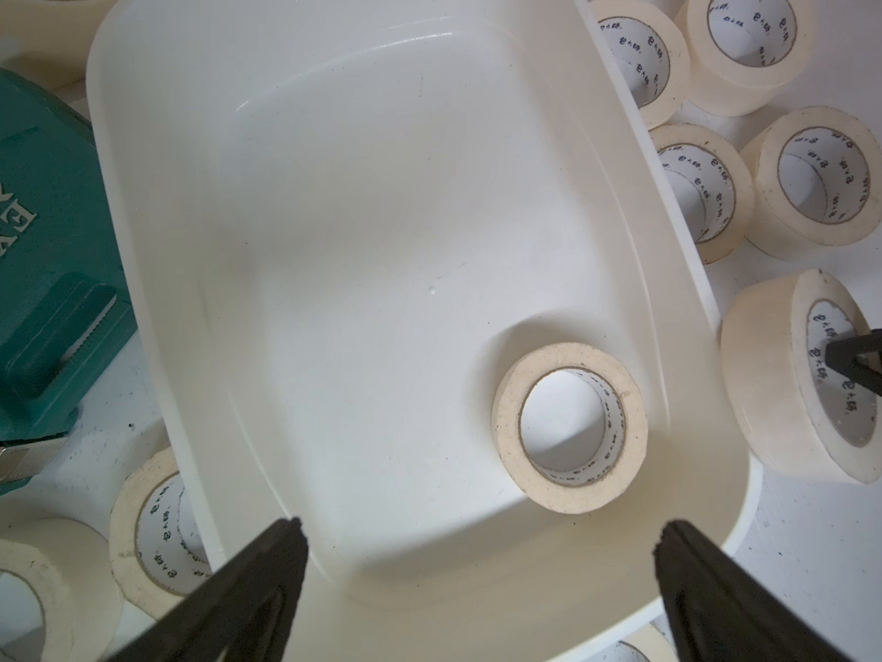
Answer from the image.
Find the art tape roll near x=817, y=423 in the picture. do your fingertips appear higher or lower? Lower.
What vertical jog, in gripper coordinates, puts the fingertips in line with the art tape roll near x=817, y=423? 41mm down.
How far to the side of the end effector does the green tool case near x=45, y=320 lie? 309mm to the left.
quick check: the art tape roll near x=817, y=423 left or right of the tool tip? Right.
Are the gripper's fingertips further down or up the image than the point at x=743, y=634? Up.
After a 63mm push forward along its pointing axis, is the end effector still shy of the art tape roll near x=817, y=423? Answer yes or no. Yes.
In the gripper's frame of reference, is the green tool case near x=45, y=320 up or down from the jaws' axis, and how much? 24mm down.
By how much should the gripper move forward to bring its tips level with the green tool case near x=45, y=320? Approx. 173mm.
